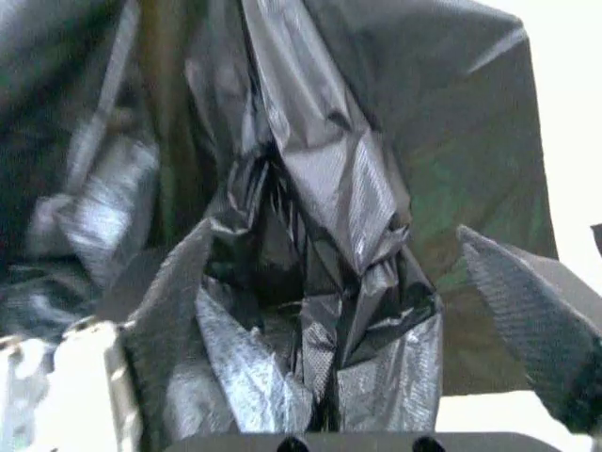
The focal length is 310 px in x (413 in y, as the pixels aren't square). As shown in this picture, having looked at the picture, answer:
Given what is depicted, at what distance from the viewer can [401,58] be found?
17.8 cm

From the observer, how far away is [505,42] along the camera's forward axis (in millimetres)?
171

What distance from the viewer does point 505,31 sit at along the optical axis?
0.556 feet

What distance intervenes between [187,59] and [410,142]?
0.14 meters

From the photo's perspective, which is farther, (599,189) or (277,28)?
(599,189)

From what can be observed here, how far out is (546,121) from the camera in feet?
0.67

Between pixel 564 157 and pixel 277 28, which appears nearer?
pixel 277 28

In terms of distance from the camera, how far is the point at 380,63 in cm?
18.0

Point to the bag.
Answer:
(329,189)

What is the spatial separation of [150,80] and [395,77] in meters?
0.14

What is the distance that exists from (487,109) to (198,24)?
174 millimetres

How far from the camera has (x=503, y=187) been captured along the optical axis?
20.0cm

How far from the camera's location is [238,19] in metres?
0.17

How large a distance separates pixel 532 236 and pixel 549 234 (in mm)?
11

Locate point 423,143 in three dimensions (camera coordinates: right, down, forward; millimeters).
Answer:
(80, -40, 195)

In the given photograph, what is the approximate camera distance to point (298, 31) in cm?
16.3

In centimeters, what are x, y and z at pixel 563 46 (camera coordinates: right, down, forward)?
(16.4, -8.3, 18.6)
